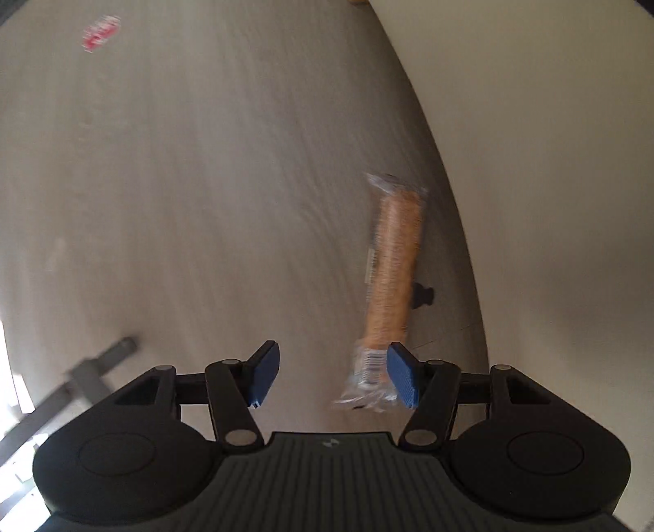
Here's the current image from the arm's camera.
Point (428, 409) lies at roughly 0.067 metres from the camera.
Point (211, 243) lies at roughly 0.209 metres from the camera.
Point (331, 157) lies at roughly 0.208 metres from the camera.
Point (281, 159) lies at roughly 0.206 metres from the camera.
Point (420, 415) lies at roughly 0.065 metres from the camera.
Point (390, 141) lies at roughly 0.210 metres from the camera.
